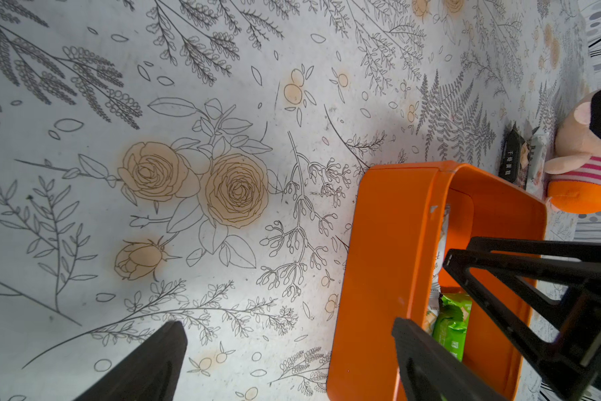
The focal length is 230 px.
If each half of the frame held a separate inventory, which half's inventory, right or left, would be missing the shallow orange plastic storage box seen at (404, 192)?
left
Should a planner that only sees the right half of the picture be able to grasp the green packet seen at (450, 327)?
yes
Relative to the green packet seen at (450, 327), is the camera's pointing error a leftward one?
yes
